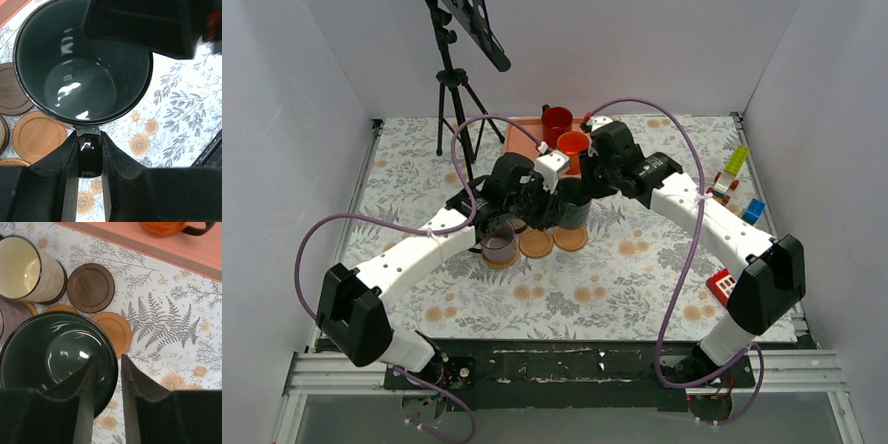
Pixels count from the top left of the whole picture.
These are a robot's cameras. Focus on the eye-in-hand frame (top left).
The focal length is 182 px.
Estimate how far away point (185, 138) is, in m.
0.36
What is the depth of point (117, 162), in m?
0.08
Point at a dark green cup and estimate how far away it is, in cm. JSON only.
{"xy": [82, 60], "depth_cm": 17.0}
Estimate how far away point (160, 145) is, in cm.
34.8
